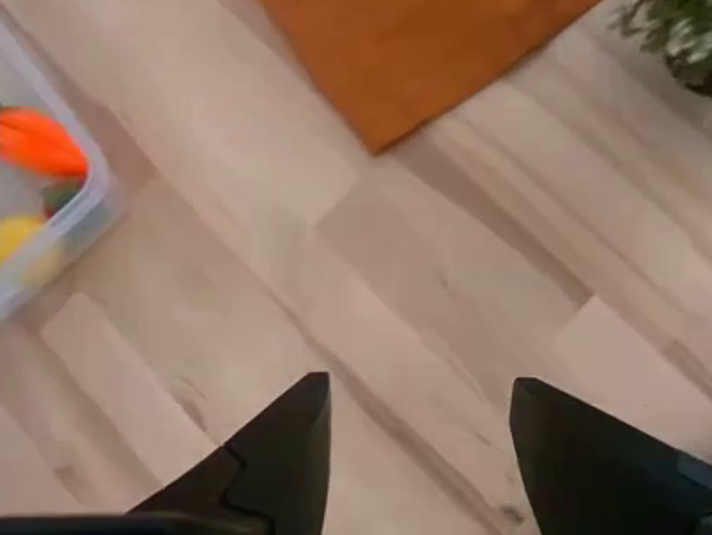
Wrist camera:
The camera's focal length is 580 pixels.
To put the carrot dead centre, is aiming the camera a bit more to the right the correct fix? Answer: No.
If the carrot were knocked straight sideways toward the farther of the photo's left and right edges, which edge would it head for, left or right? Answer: Right.
